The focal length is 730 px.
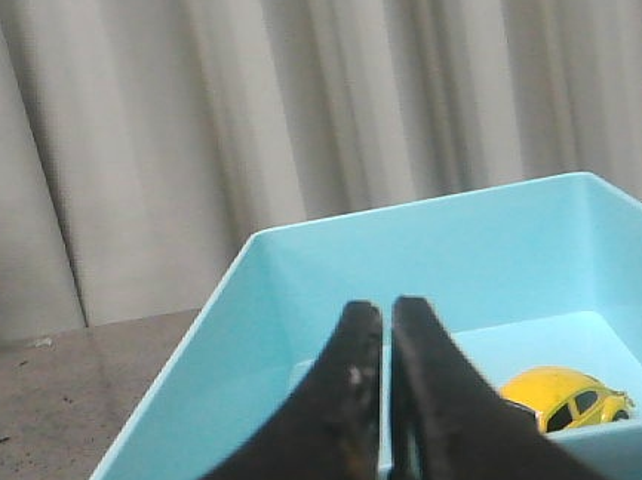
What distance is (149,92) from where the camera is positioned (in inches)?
26.75

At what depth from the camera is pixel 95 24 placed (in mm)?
667

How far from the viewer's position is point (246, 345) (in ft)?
1.412

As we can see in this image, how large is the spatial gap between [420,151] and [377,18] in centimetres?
12.8

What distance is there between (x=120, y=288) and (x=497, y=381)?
429 millimetres

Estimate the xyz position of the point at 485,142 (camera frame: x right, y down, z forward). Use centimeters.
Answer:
(15.4, -9.0, 66.8)

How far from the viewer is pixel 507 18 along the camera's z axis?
0.624 m

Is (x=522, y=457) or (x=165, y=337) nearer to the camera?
(x=522, y=457)

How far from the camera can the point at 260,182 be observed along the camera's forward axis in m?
0.708

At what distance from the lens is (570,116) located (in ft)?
2.216

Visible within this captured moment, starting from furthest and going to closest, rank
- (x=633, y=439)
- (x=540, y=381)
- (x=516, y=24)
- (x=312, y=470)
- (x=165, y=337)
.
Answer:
1. (x=165, y=337)
2. (x=516, y=24)
3. (x=540, y=381)
4. (x=633, y=439)
5. (x=312, y=470)

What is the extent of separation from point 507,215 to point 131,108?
37.2 centimetres

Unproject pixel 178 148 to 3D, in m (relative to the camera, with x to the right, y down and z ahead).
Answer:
(-0.133, -0.086, 0.695)

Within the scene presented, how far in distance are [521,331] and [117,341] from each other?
37.5cm

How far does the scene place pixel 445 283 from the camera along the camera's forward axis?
1.683 feet

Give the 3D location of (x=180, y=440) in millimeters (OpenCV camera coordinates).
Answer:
(-56, 80, 308)

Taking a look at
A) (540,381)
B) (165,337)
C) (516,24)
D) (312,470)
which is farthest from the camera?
(165,337)

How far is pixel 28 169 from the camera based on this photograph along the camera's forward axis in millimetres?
715

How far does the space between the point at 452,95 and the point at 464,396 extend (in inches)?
24.55

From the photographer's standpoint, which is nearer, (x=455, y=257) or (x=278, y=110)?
(x=455, y=257)

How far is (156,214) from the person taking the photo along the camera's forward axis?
0.713 m

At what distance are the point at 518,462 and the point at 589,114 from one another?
65.5 cm

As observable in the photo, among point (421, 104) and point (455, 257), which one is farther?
point (421, 104)
